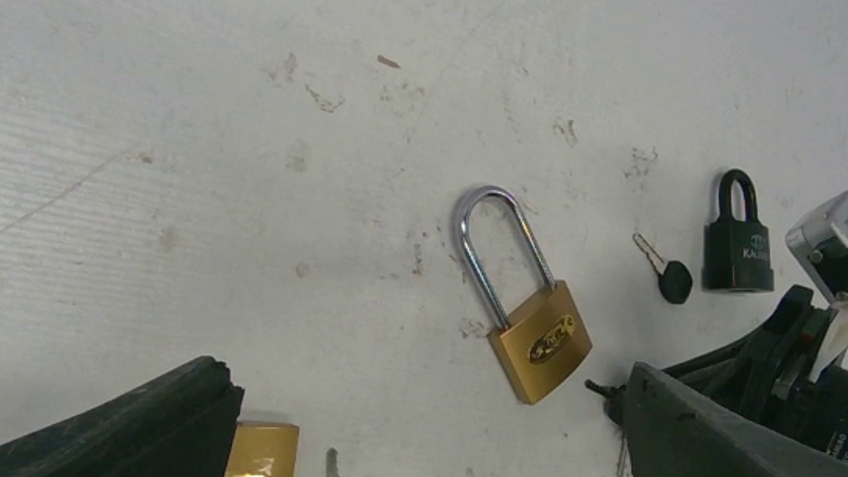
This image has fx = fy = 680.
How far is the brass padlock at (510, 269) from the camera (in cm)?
36.7
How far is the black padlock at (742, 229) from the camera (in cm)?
49.0
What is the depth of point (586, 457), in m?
0.405
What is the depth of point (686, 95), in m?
0.465
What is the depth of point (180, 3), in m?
0.267
